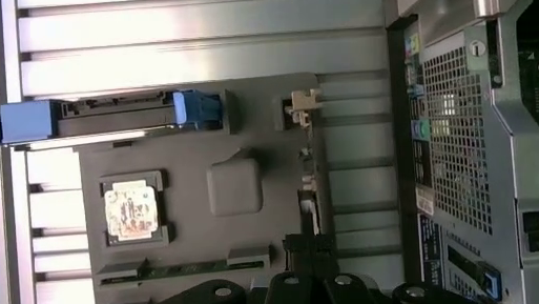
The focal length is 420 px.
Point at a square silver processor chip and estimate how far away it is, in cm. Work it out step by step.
Position in the image: (131, 215)
Edges: (127, 181), (134, 238)
Span in pixels = √((134 - 127)² + (238 - 181)²) = 57 px
Real span ≈ 4.9 cm
Distance = focal length · real span / span in pixels = 420 · 4.9 / 57 = 36.1 cm
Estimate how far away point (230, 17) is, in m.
0.373
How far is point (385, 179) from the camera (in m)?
0.372
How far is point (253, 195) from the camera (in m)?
0.227
